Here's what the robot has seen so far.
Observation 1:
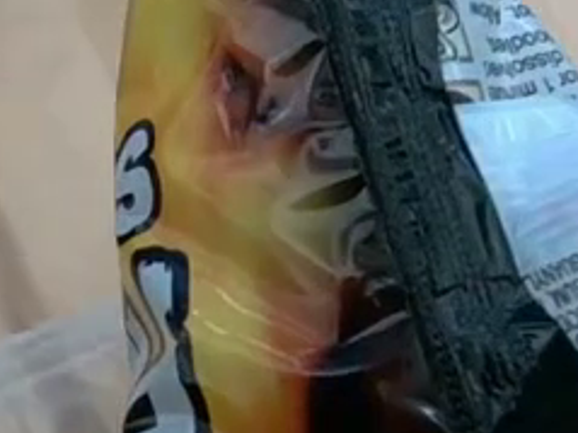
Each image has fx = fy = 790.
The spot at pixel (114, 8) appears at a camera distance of twenty-four centimetres.
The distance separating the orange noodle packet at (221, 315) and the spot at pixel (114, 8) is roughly nineteen centimetres.
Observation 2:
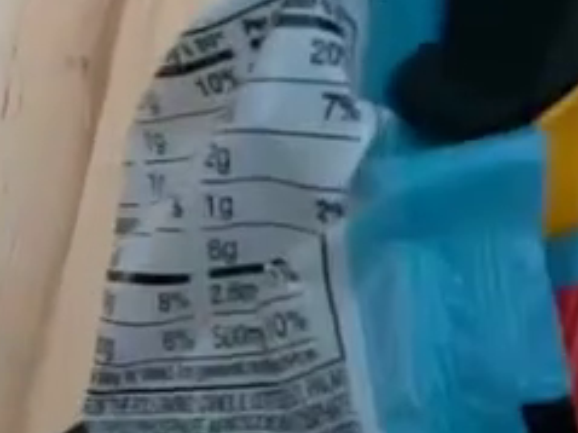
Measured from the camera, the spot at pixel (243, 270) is seven centimetres away.
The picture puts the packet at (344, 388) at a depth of six centimetres.
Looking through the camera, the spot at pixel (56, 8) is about twenty-nine centimetres away.
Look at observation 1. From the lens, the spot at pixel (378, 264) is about six centimetres away.
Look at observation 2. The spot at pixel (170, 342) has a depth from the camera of seven centimetres.
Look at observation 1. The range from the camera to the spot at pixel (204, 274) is seven centimetres.
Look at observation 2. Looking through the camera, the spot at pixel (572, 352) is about six centimetres away.
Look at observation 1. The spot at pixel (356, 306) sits six centimetres from the camera.
